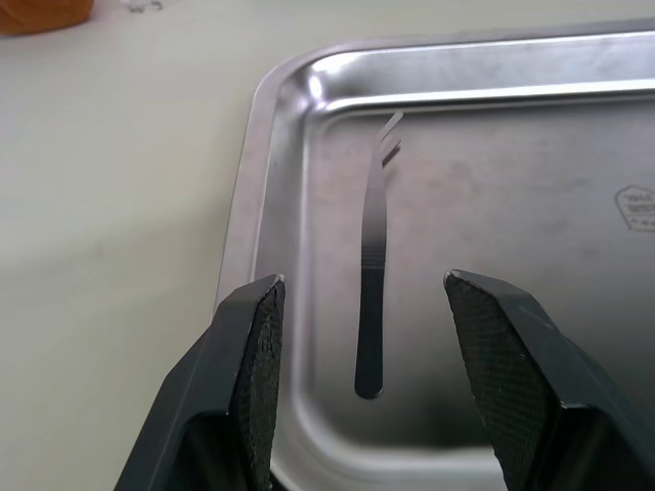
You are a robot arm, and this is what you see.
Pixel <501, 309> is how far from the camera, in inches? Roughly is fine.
Depth: 3 inches.
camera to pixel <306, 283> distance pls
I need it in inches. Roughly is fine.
Estimated at 6 inches.
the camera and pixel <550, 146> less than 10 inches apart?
yep
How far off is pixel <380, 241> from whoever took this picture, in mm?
Looks like 151 millimetres.
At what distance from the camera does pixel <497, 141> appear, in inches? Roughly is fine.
Approximately 7 inches.
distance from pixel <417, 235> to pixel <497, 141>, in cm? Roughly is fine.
About 7 centimetres.
